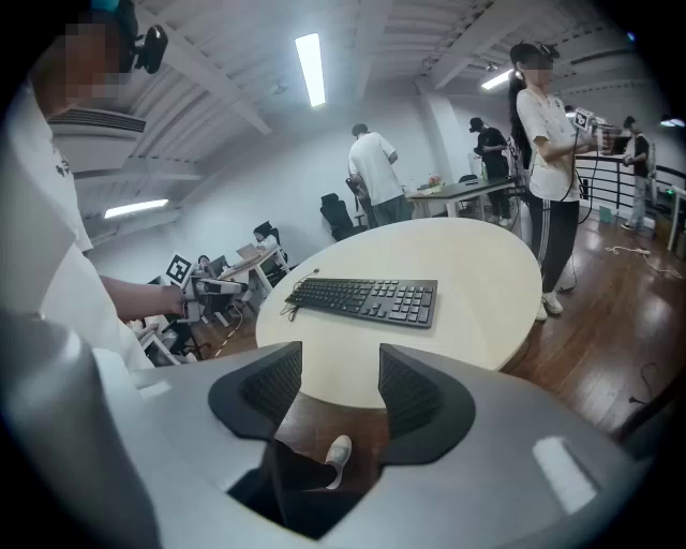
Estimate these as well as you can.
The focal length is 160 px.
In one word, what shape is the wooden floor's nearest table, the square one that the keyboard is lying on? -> Round
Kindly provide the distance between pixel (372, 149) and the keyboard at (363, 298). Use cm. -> ~164 centimeters.
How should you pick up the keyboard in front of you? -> Grip it gently across its narrow side near the middle, keep it level, and watch that its cable doesn't snag.
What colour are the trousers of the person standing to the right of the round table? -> They are black with white stripes down the side.
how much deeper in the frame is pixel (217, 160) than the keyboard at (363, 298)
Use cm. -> ~180 centimeters.
